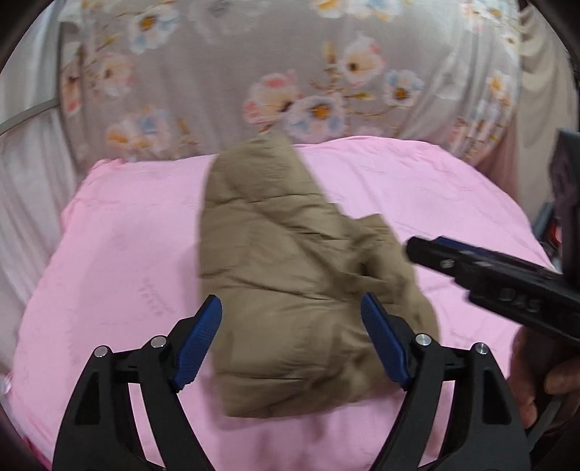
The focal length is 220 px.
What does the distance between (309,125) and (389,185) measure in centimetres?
34.7

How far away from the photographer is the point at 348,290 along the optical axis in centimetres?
19.3

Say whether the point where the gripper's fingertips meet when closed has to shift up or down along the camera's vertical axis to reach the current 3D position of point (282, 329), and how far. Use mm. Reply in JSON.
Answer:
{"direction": "down", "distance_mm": 44}

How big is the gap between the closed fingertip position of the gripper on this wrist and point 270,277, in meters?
0.076

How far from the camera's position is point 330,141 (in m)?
0.739

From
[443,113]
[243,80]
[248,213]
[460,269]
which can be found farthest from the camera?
[443,113]

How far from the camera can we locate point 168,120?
576 millimetres

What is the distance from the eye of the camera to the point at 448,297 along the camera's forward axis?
30.2 cm

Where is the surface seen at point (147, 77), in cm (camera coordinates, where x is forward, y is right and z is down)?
(43.8, -43.1, -47.7)

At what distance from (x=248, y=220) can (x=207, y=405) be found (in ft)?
0.775

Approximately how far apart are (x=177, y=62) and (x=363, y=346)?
75.5 centimetres

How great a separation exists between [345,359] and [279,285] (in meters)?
0.089

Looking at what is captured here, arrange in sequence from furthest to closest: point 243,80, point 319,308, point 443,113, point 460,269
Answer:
point 443,113 > point 243,80 > point 319,308 > point 460,269

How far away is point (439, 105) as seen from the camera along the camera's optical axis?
1.948ft

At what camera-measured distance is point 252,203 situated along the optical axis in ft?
0.779

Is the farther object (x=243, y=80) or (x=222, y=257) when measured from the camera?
(x=243, y=80)

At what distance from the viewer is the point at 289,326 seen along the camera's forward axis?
0.175m

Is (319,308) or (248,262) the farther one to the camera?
(248,262)

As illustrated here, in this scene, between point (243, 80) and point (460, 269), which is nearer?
point (460, 269)

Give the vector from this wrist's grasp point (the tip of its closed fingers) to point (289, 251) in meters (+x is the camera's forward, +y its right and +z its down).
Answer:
(0.081, -0.001, -0.019)

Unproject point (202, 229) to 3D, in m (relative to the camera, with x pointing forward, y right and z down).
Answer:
(0.267, -0.112, -0.008)

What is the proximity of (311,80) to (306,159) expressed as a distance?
26.3cm

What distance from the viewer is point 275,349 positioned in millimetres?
164

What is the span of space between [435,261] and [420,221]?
0.407 meters

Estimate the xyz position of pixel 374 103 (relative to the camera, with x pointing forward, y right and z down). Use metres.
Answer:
(0.632, 0.293, -0.459)

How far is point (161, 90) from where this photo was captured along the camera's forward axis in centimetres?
48.8

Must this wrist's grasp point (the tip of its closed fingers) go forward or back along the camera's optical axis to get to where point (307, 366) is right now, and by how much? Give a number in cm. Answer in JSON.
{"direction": "forward", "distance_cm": 2.9}
